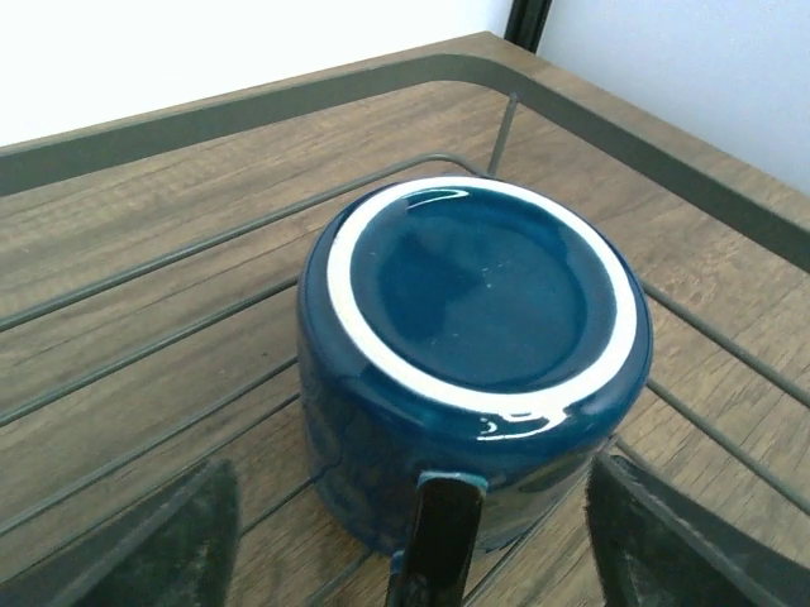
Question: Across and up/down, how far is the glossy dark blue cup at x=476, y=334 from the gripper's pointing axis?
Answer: 13 mm right / 23 mm up

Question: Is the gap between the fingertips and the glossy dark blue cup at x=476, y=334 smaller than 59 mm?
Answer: Yes

